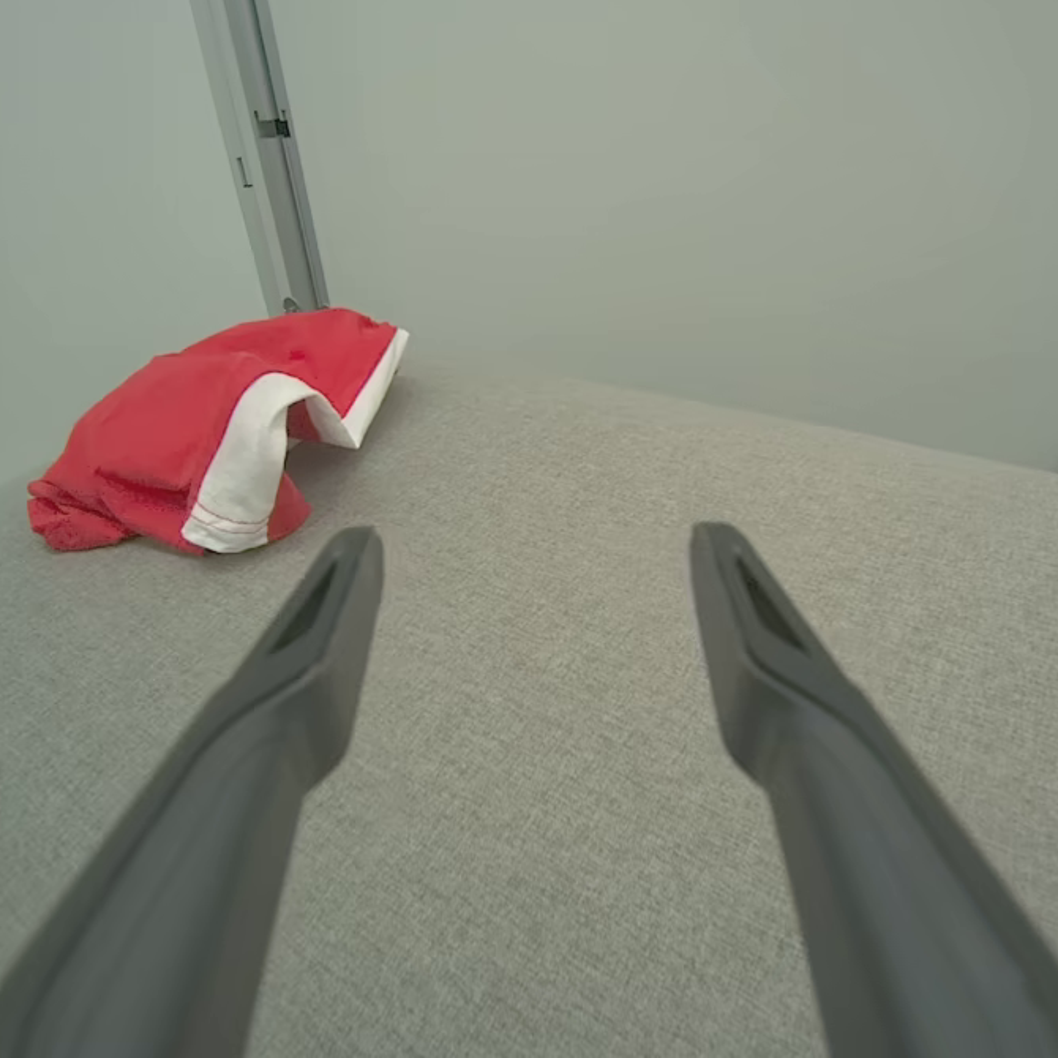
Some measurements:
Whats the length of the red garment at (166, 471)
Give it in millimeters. 203 mm
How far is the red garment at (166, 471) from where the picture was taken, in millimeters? 376 mm
